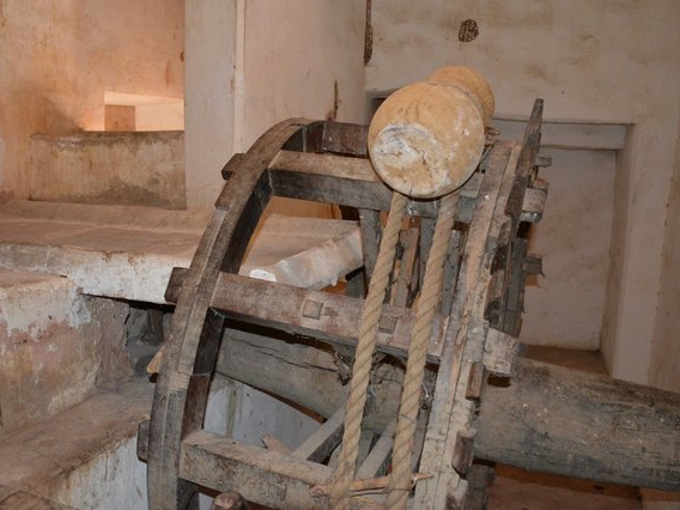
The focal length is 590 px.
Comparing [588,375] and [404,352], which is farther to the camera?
[588,375]

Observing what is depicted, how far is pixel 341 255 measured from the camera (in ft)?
8.39

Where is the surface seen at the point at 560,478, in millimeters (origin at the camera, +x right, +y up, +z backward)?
(1725, -1743, -4609)

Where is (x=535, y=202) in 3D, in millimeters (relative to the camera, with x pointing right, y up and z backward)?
(545, 145, -1643)

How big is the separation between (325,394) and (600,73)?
153 inches

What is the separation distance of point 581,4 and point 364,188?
3.82m

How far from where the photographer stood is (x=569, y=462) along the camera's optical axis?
1.72m

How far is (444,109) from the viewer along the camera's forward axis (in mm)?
1371

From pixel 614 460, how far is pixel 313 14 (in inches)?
124

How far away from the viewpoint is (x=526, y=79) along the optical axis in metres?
4.80

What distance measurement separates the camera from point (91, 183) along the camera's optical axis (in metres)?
3.52

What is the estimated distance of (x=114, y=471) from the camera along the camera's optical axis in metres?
1.92

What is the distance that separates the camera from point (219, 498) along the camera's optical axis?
116cm

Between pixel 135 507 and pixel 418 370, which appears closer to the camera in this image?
pixel 418 370

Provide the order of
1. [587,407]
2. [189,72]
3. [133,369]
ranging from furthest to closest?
1. [189,72]
2. [133,369]
3. [587,407]

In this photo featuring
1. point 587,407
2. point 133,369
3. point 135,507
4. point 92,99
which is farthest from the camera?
point 92,99

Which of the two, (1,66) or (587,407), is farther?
(1,66)

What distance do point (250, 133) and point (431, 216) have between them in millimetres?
1657

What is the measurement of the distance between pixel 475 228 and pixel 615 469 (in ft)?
2.78

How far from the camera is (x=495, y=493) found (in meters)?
4.39

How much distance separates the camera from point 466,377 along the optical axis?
4.24ft

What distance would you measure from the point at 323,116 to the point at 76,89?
5.37 feet

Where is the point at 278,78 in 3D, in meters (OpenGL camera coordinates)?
(-0.35, 1.01, -3.36)
